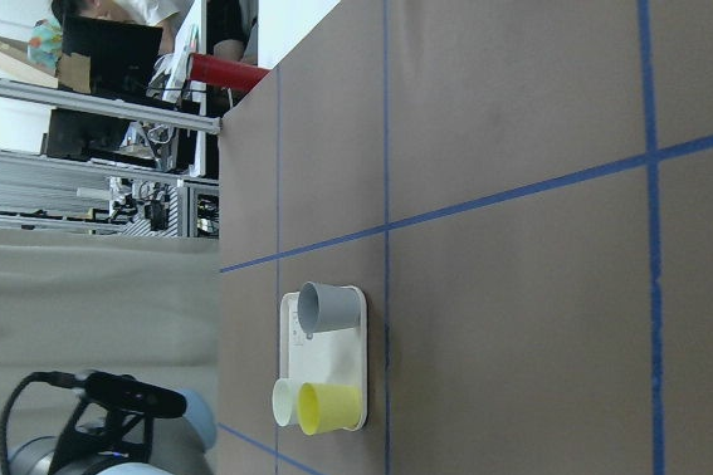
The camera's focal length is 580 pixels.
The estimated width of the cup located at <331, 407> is 6.6 centimetres.
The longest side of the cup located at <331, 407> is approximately 9.5 centimetres.
